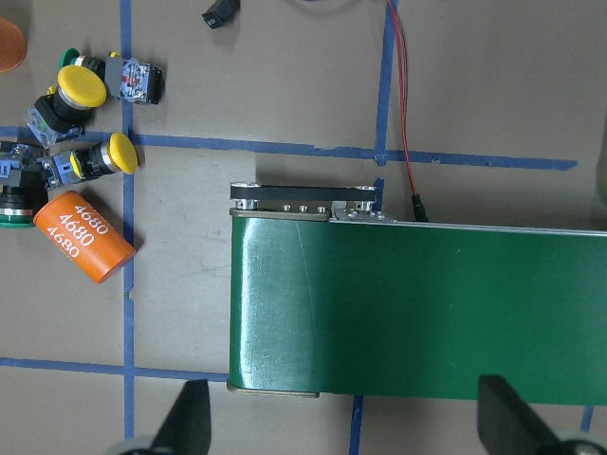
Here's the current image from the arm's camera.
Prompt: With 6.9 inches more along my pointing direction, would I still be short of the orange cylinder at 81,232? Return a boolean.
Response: true

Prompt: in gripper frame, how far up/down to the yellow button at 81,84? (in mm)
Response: 153 millimetres up

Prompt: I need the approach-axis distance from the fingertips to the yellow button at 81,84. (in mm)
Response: 218 millimetres

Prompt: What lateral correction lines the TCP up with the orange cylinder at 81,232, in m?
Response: 0.214 metres left

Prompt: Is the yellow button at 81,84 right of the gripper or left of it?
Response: left

